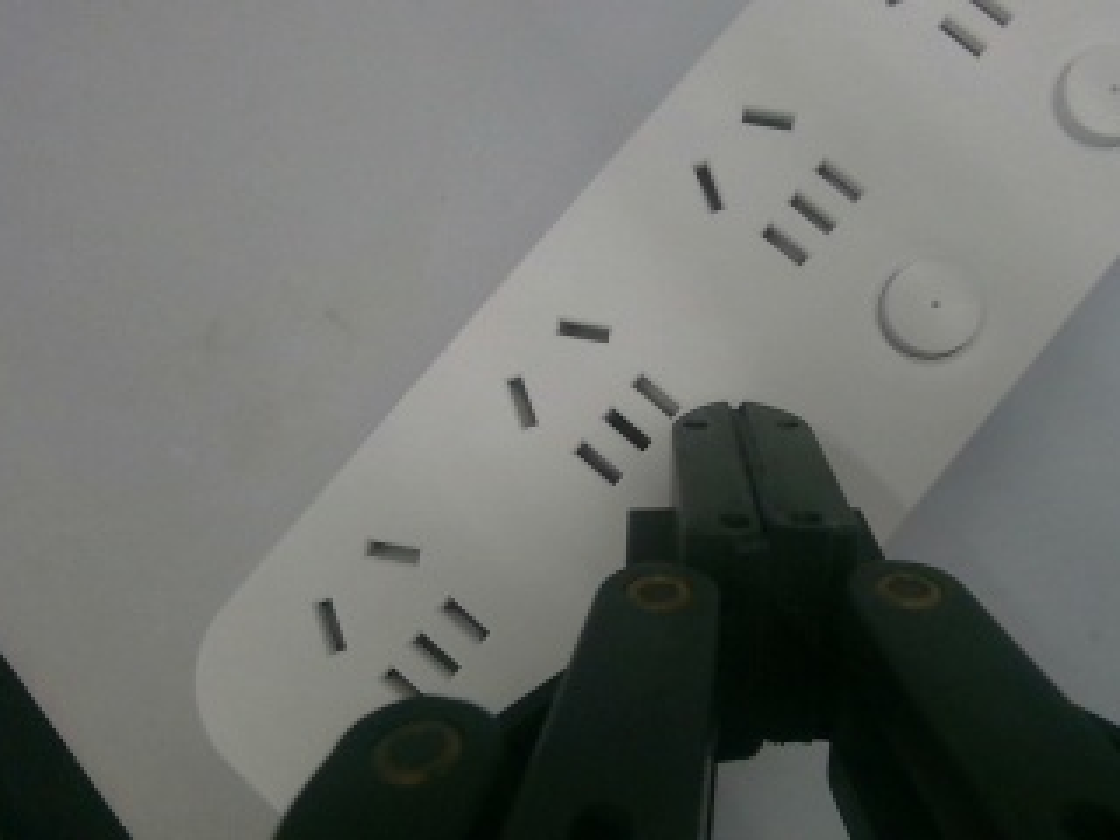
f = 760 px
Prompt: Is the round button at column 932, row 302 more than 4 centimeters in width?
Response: no

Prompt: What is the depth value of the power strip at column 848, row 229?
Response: 11.2 centimeters

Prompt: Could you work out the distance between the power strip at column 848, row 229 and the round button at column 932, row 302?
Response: 1.6 centimeters

